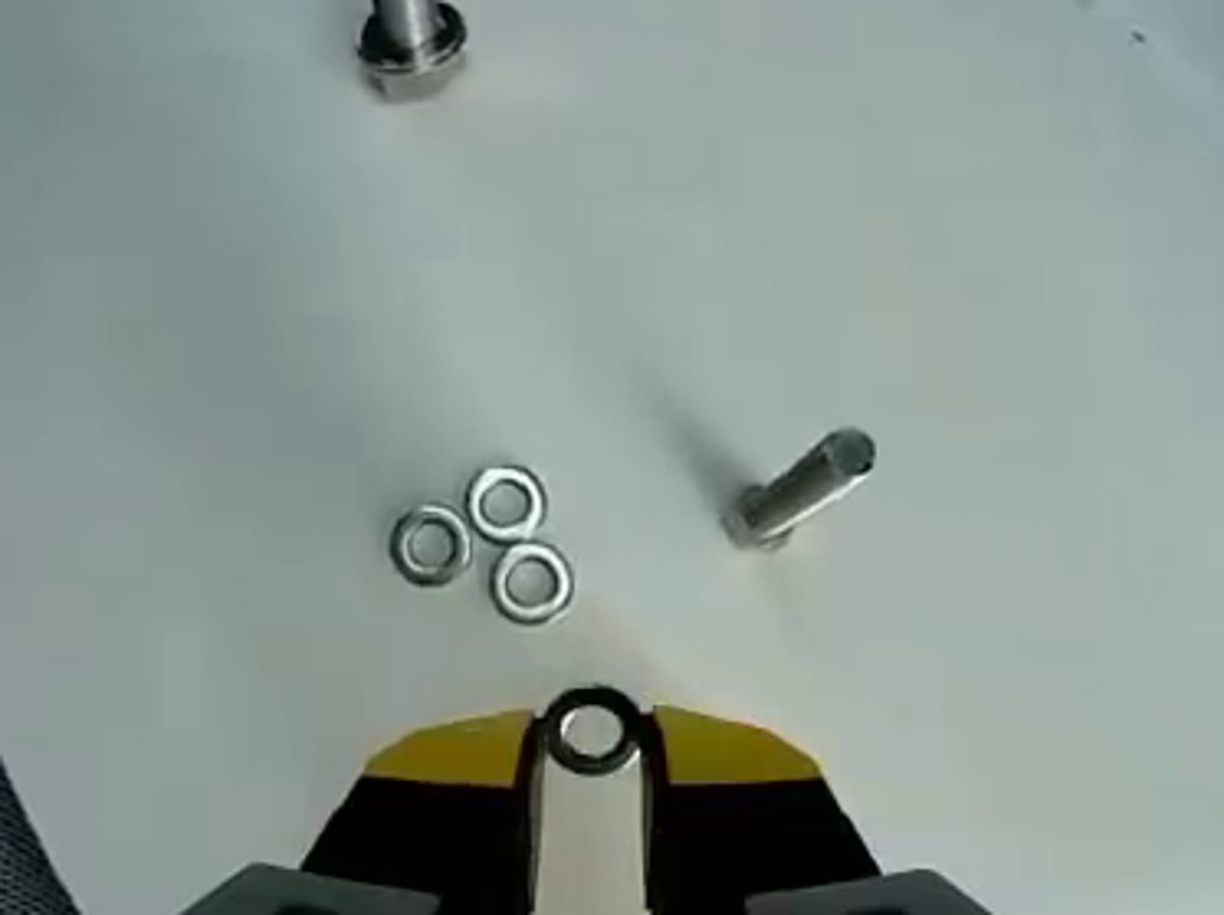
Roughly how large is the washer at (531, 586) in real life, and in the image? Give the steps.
True size ≈ 2.0 cm
Opposite edges: (531, 542), (531, 624)
Apparent size = 624 - 542 = 82 px
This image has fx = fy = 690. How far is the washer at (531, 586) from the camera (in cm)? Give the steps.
Depth = focal length * true size / apparent size = 690 * 2.0 / 82 = 16.8 cm
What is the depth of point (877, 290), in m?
0.192
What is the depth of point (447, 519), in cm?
16.7
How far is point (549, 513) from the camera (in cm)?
17.0
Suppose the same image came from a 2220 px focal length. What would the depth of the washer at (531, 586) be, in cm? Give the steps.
Depth = focal length * true size / apparent size = 2220 * 2.0 / 82 = 54.1 cm
